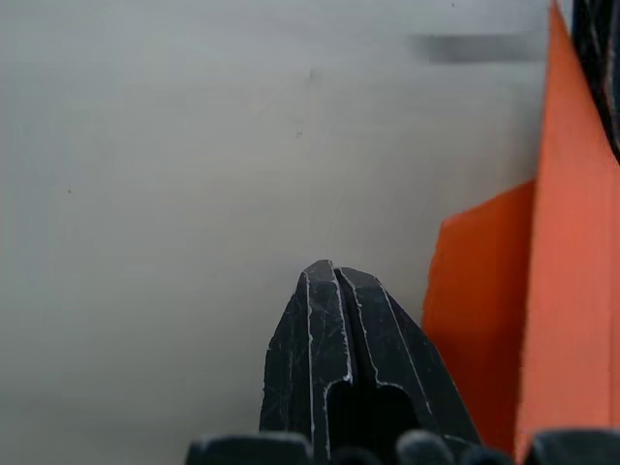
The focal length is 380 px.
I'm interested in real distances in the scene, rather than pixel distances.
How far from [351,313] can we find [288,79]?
0.10m

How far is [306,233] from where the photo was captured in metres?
0.12

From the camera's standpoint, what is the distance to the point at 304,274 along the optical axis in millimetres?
83

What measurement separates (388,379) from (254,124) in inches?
3.80

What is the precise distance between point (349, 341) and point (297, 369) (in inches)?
0.40

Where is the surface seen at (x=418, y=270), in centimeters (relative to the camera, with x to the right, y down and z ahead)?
(3.2, 1.2, 11.1)

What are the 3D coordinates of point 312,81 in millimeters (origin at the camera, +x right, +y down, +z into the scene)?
(1, -54, 138)

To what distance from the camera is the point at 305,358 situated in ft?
0.20

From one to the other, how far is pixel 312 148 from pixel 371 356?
0.08 metres

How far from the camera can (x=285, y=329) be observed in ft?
0.23

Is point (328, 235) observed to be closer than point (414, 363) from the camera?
No

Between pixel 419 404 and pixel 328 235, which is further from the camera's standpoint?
pixel 328 235

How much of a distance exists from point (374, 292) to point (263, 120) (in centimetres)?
7.9

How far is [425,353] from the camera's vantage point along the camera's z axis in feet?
0.21

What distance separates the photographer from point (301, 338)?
0.07 m

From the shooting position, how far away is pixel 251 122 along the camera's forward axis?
129mm

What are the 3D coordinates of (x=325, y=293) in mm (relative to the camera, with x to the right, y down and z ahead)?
(3, 12, 74)

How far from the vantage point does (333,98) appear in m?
0.14

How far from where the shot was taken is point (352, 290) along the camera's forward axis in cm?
7.6
